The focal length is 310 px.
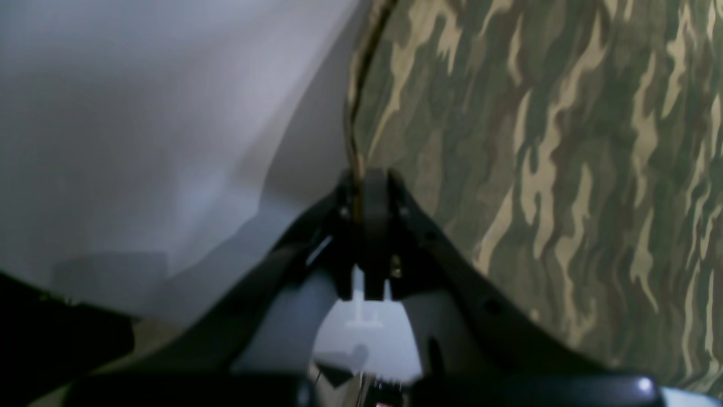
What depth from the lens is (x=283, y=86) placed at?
0.545 feet

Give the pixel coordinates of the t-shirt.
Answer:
[536,141]

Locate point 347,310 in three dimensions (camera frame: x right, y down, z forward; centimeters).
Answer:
(-1.1, 5.6, 16.6)

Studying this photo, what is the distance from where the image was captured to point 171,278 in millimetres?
155

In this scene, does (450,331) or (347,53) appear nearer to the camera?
(450,331)

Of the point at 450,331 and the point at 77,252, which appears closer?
the point at 450,331

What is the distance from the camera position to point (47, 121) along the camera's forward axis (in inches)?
5.91

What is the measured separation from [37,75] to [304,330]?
7.51 inches

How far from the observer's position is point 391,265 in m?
0.103

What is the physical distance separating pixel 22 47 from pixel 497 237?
268mm

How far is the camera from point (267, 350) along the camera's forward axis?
0.204ft

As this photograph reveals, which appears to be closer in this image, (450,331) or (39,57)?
(450,331)

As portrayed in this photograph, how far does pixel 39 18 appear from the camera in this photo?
0.151 m

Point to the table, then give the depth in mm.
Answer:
[141, 113], 156 mm

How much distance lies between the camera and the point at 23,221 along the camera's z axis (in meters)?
0.146

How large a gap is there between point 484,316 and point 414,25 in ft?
0.554

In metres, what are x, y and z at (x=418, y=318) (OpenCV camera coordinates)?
(0.015, 0.032, 0.089)

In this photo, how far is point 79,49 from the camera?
153mm

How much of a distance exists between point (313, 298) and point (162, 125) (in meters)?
0.134
